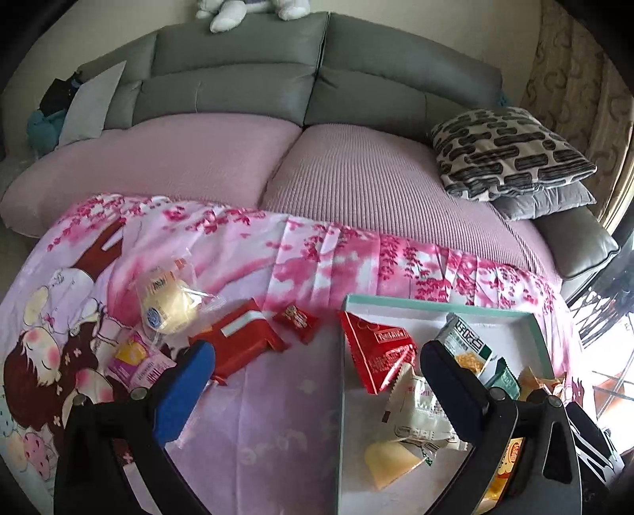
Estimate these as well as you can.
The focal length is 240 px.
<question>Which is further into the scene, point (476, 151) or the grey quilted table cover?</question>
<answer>grey quilted table cover not found</answer>
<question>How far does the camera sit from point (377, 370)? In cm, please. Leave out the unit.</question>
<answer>15.9</answer>
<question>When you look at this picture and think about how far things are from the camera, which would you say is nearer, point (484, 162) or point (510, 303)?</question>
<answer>point (510, 303)</answer>
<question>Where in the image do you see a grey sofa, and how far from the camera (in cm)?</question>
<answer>(317, 78), 67.8 centimetres</answer>
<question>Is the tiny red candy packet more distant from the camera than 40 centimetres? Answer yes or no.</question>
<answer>no</answer>
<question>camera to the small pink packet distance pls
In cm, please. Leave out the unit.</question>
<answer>14.7</answer>
